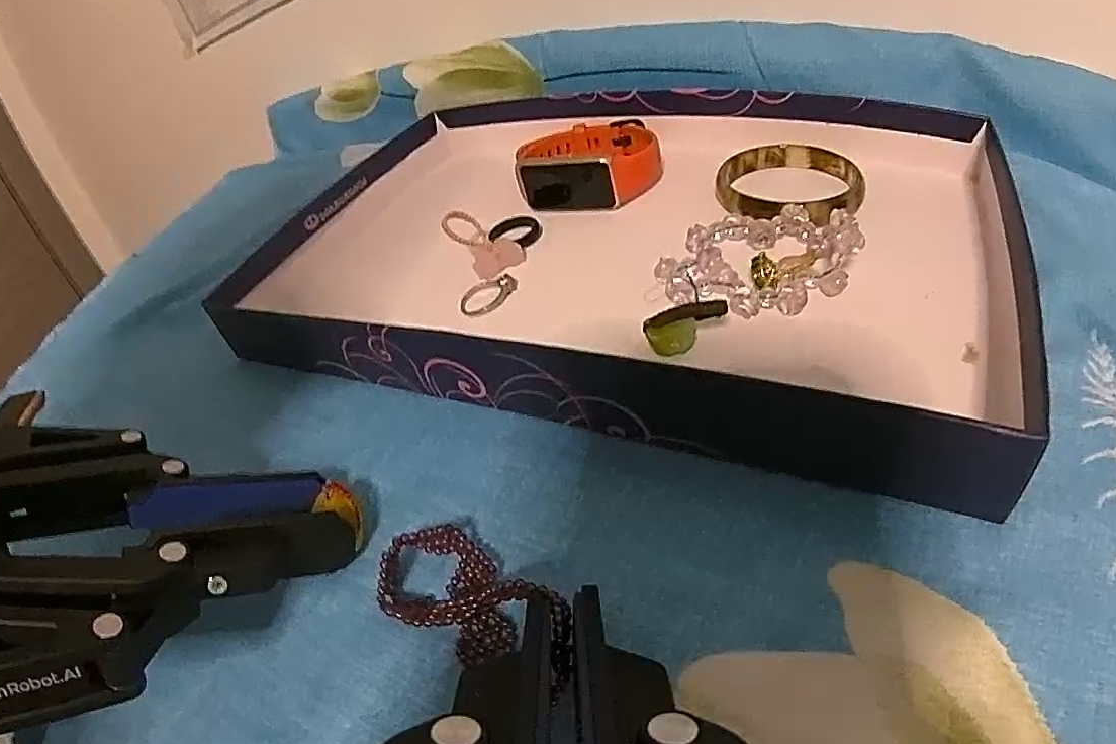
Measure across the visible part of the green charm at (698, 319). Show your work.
Real size ≈ 2.6 cm
Edges: (649, 344), (727, 305)
Size in pixels = √((727 − 649)² + (344 − 305)²) = 87 px
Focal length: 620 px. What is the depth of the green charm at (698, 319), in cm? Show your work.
Depth = focal length × real size ÷ size in pixels = 620 × 2.6 ÷ 87 = 18.5 cm
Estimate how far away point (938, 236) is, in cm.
18.8
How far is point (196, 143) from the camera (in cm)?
63.4
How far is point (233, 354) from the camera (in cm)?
25.9
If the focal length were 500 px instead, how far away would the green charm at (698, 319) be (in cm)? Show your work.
Depth = focal length × real size ÷ size in pixels = 500 × 2.6 ÷ 87 = 14.9 cm
